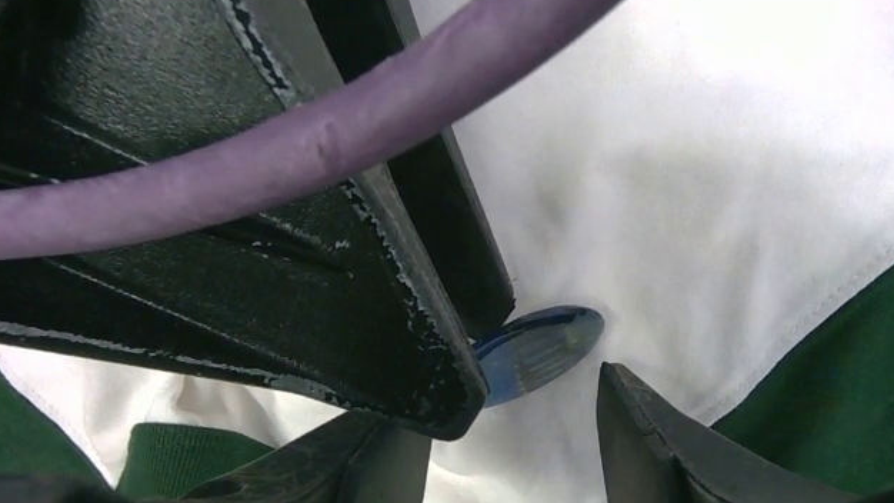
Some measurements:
> Keeping the garment located at <734, 169> still, would the gripper need to go left to be in line with it?
Nope
> Considering only the image's vertical axis, to reach the garment located at <734, 169>, which way does the glossy round blue brooch need to move?
up
> Which way must the glossy round blue brooch move to reach the garment located at <734, 169>, left or right?
right
